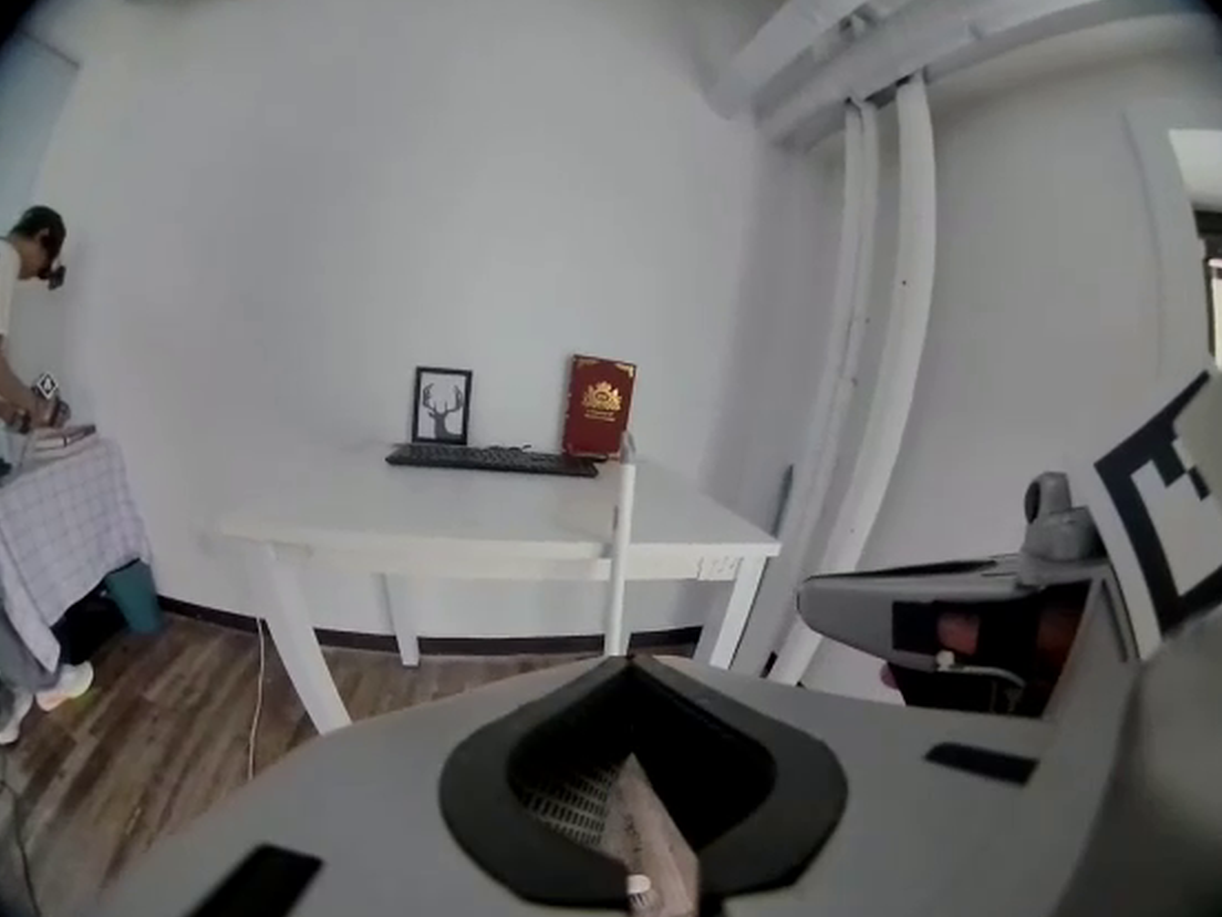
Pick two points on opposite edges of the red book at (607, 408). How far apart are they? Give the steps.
Real size ≈ 17.2 cm
Opposite edges: (568, 404), (629, 411)
Apparent size = sqrt((629 - 568)^2 + (411 - 404)^2) = 61 px
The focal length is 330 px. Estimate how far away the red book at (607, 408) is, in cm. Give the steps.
Depth = focal length * real size / apparent size = 330 * 17.2 / 61 = 93.0 cm
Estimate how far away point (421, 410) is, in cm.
80.2
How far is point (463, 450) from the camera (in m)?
0.714
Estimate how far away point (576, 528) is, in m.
0.443
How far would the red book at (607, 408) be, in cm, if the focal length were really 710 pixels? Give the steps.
Depth = focal length * real size / apparent size = 710 * 17.2 / 61 = 200.2 cm
